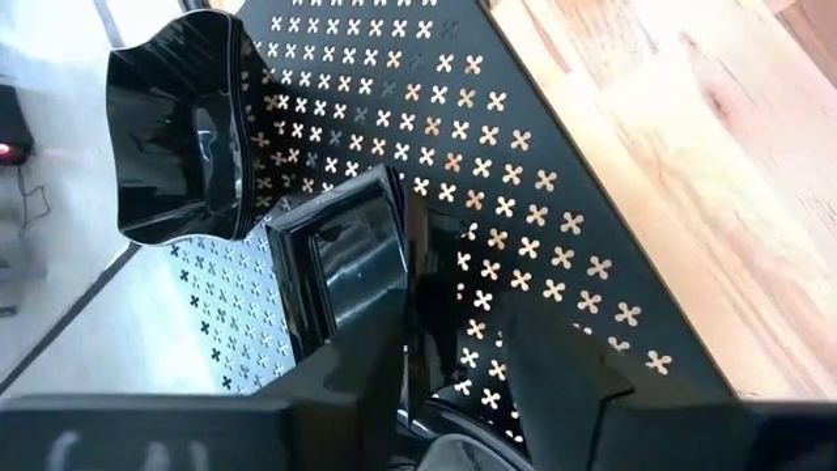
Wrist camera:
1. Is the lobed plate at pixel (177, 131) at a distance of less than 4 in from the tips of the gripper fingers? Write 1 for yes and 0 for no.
0
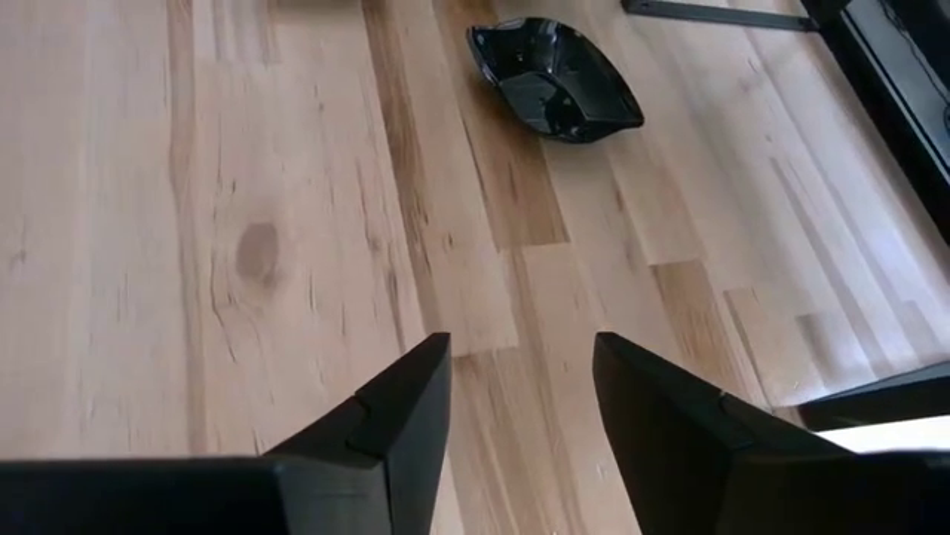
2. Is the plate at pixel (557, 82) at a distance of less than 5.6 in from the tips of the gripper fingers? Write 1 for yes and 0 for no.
0
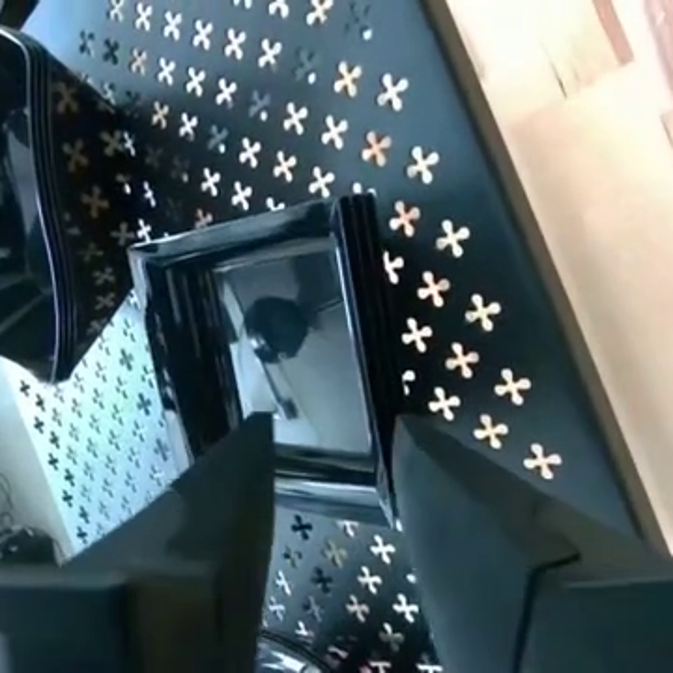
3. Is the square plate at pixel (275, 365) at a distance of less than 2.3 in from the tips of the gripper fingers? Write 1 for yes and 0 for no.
1
